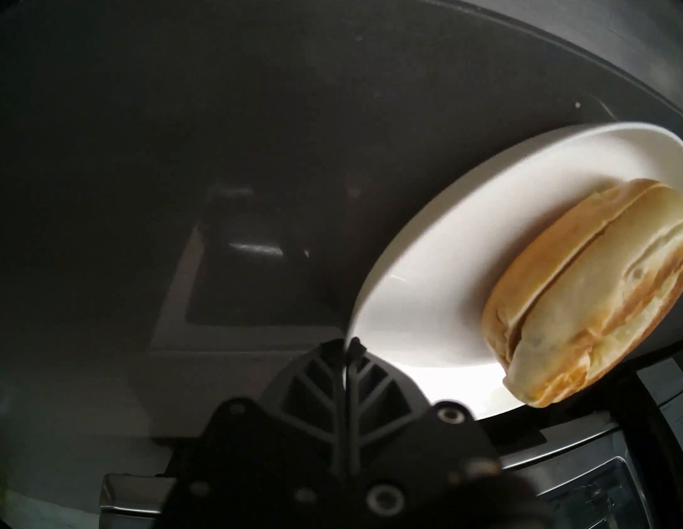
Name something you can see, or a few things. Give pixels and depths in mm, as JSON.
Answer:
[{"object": "toasted bagel", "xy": [587, 292], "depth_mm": 86}, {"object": "white plate", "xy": [421, 264], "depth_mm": 103}]

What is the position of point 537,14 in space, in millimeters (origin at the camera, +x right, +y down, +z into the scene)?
(586, -747, 736)

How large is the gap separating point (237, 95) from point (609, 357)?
5.93 inches

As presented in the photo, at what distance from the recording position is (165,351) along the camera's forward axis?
0.398 ft

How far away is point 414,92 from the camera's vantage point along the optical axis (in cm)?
7.6

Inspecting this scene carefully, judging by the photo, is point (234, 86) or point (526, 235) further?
point (526, 235)

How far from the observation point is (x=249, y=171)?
0.08 m

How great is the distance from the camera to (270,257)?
0.10 meters

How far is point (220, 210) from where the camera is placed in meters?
0.09

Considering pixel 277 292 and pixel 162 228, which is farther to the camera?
pixel 277 292

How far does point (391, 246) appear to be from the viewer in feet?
0.34

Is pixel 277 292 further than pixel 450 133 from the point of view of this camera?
Yes

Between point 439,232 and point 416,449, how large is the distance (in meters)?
0.06

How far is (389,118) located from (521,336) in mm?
88

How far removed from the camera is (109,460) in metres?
0.19

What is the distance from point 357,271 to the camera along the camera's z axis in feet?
0.36

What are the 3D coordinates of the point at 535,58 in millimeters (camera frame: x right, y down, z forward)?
(54, -58, 74)

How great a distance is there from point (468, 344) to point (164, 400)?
15.6 centimetres
